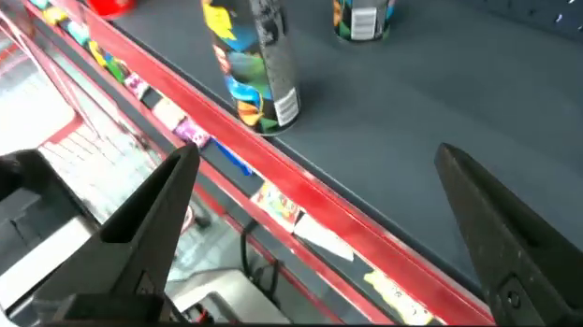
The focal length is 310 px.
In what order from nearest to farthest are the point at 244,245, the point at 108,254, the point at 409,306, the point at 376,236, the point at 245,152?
the point at 108,254, the point at 376,236, the point at 245,152, the point at 409,306, the point at 244,245

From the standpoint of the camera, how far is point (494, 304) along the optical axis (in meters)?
0.087

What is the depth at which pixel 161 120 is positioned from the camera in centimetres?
88.3

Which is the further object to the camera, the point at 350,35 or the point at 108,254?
the point at 350,35

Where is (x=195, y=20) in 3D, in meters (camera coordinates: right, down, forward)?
(-0.128, -0.192, 0.414)

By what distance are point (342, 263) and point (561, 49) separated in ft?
1.586

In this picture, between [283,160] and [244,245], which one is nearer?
[283,160]

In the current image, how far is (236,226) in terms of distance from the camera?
3.722 feet

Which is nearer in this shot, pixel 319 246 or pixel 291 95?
pixel 291 95

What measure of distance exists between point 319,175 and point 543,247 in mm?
206

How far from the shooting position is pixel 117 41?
0.427 metres

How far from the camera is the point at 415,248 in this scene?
23.4 centimetres

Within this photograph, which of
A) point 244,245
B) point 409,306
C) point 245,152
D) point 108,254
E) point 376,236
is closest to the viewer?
point 108,254

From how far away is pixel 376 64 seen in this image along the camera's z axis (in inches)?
13.12

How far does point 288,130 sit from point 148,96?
78.4 centimetres

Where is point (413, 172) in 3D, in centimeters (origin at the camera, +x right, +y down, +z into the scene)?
(10.5, 0.8, 26.5)

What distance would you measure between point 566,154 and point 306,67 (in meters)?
0.251

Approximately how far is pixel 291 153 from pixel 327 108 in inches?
2.39

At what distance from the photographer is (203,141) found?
0.820 metres

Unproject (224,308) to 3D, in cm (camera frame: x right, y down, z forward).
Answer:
(-22.4, 49.0, 103.5)

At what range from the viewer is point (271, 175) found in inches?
12.09

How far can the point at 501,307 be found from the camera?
0.084 meters

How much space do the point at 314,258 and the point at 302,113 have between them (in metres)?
0.425
